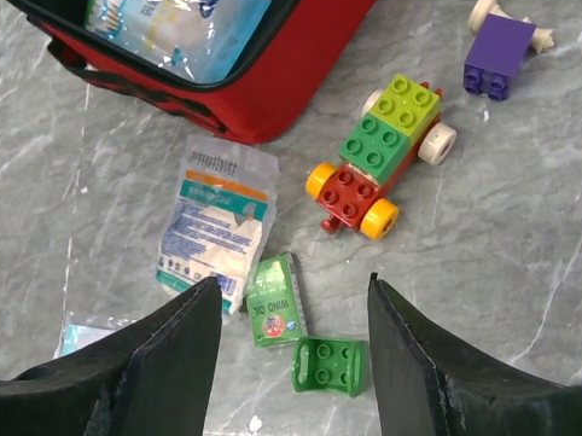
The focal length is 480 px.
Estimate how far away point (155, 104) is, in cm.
34.8
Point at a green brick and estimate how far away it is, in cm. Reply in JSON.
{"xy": [329, 366], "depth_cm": 31.5}
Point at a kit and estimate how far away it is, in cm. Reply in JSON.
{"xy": [313, 40], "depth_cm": 31.6}
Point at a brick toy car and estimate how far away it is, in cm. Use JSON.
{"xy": [383, 155], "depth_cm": 28.8}
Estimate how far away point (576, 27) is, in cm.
32.0
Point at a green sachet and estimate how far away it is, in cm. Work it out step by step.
Location: (274, 301)
Opposite edges: (268, 259), (280, 345)
Span in pixels = √((280 - 268)² + (345 - 259)²) = 87 px
Actual span ≈ 5.8 cm
Distance = focal length · actual span / span in pixels = 480 · 5.8 / 87 = 32.0 cm
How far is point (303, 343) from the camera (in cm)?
30.0
